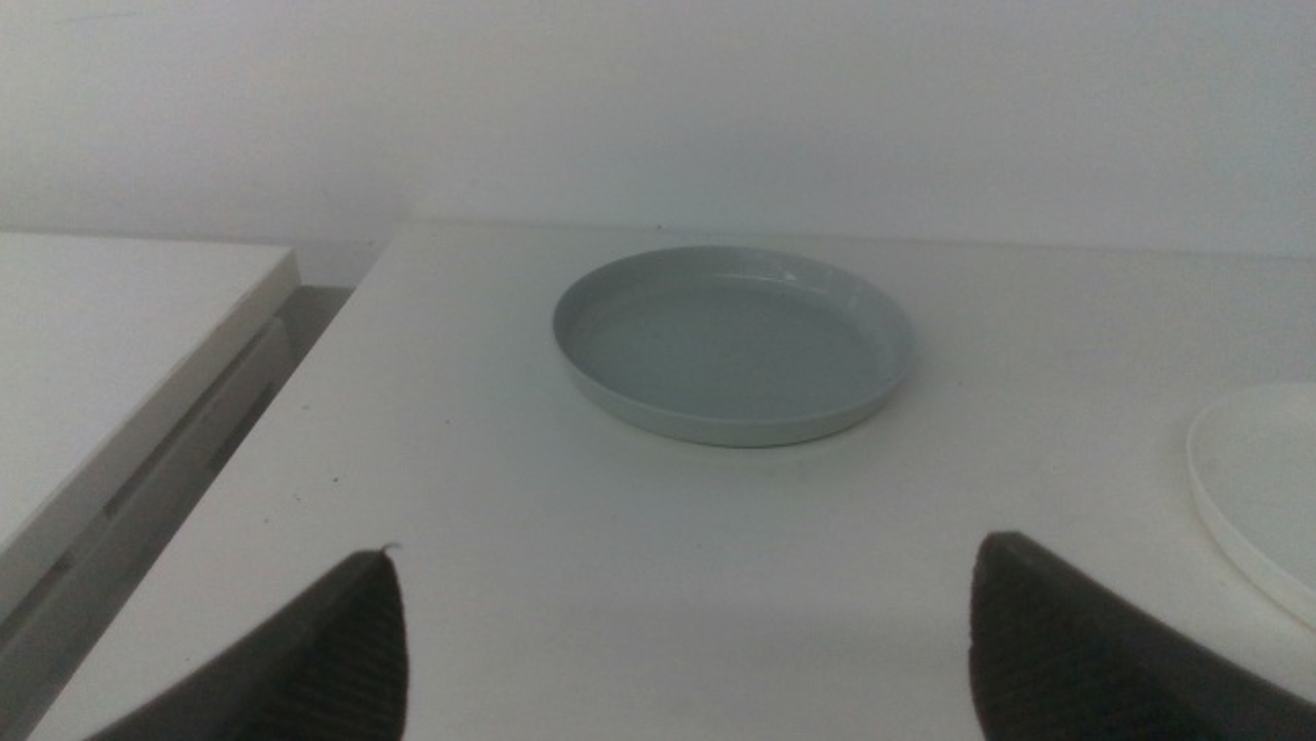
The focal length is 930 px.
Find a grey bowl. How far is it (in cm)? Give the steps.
Position in the image: (737, 346)
Edges: (560, 346), (911, 346)
Apparent size = 911 - 560 = 351 px
Actual size ≈ 17.6 cm
Depth = focal length × actual size / apparent size = 930 × 17.6 / 351 = 46.6 cm
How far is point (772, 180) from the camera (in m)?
0.597
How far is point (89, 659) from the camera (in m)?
0.301
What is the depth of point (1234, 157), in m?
0.575
